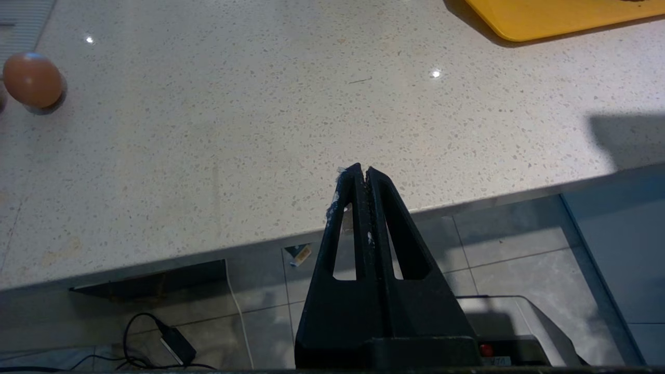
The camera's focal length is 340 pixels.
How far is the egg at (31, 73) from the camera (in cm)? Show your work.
Physical span ≈ 5.3 cm
Edge pixels: (28, 52), (36, 107)
Span in pixels = √((36 − 28)² + (107 − 52)²) = 56 px
Depth = focal length × physical span ÷ span in pixels = 340 × 5.3 ÷ 56 = 32.2 cm
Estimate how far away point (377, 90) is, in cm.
35.1
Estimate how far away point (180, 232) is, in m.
0.294
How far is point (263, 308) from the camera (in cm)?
109.9
